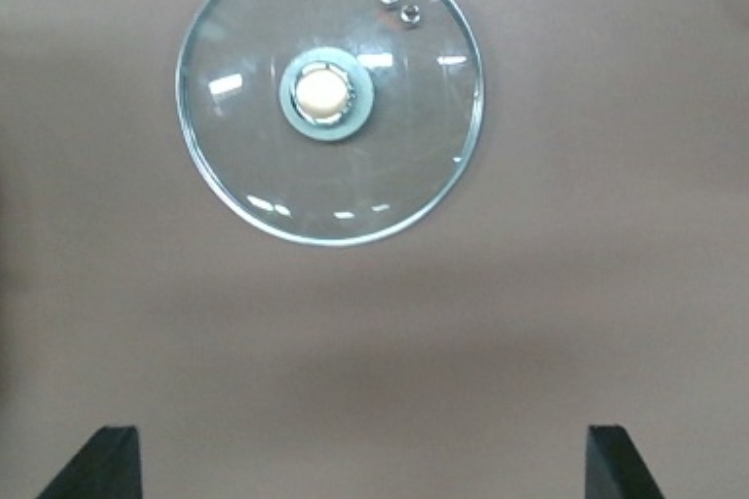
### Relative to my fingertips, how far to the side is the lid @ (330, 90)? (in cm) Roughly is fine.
left: 5 cm

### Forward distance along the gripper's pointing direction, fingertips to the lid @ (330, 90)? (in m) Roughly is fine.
approx. 0.39 m

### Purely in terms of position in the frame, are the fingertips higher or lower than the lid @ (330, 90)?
lower

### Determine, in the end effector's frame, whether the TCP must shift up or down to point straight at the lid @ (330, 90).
up

